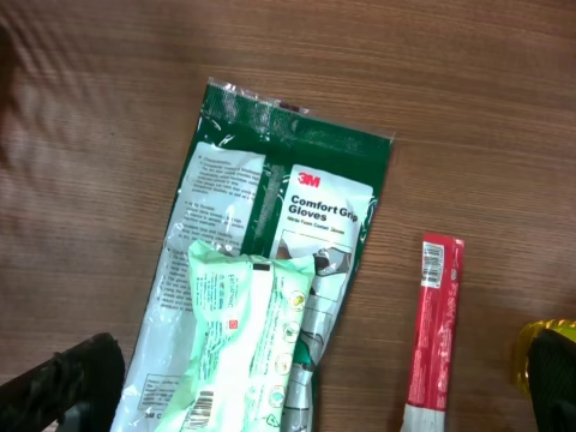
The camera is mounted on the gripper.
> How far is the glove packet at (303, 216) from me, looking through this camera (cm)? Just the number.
27.1
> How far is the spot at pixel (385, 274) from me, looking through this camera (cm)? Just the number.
28.2
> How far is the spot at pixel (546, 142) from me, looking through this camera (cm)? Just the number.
29.7
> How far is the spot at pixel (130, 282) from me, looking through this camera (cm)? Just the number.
27.9
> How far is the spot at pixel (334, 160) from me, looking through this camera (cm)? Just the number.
28.2
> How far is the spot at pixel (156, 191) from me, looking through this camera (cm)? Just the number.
28.6
